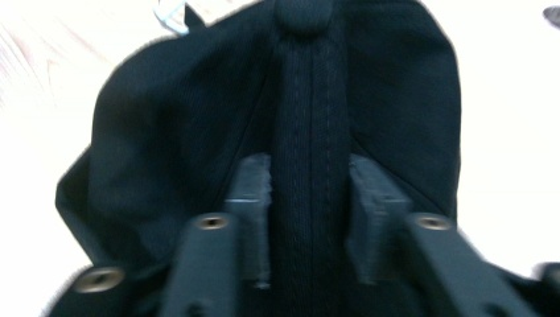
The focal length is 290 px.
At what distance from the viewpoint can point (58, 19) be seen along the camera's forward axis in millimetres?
252

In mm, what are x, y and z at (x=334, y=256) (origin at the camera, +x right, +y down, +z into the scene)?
(17, 30, 87)

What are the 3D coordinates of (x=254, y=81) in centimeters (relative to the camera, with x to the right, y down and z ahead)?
(-1.0, -3.2, 11.6)

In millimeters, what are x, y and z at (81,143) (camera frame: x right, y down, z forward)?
(-126, -10, 181)

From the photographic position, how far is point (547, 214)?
166 millimetres

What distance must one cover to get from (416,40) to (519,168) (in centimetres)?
13.0

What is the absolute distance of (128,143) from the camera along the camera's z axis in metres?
0.118

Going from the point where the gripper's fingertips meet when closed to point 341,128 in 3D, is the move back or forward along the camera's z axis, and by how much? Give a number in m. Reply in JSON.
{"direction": "back", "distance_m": 0.021}

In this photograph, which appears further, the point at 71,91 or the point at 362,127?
the point at 71,91

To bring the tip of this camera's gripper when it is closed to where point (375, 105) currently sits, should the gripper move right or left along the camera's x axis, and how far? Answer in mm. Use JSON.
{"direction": "right", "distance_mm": 32}

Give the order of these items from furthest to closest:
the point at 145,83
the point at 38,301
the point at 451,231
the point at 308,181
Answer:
the point at 38,301
the point at 145,83
the point at 308,181
the point at 451,231

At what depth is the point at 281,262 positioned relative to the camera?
8.6 centimetres

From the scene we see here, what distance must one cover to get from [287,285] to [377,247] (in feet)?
0.103

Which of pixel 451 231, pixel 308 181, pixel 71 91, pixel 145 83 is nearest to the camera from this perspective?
pixel 451 231

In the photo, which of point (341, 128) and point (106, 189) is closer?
point (341, 128)

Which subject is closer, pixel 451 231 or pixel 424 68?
pixel 451 231

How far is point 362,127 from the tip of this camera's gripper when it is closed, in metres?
0.036

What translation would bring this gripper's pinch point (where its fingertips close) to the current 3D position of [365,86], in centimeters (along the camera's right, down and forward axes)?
(2.7, -3.8, 0.7)

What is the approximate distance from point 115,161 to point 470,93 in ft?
0.801

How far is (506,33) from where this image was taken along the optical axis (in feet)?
0.862

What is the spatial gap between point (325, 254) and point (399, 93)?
76mm

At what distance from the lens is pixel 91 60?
0.224 metres

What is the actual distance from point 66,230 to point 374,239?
0.156 metres

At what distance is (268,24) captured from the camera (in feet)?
0.348

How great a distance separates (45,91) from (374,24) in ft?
0.736

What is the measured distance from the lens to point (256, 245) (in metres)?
0.073

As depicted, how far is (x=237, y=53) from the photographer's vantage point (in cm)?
11.4
